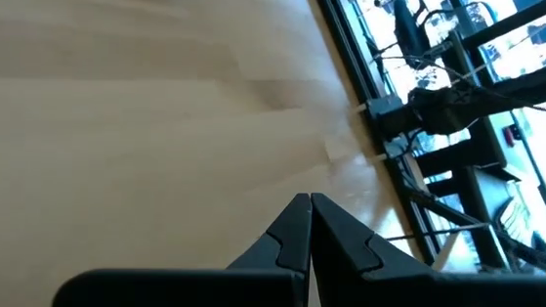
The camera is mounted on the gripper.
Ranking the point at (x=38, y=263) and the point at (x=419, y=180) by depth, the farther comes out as the point at (x=419, y=180).
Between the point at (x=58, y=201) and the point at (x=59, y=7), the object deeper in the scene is the point at (x=59, y=7).
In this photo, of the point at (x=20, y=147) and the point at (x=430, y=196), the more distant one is the point at (x=430, y=196).
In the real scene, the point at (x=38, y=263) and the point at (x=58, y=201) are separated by 42 millimeters, point to point.
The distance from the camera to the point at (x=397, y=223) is 593 millimeters.
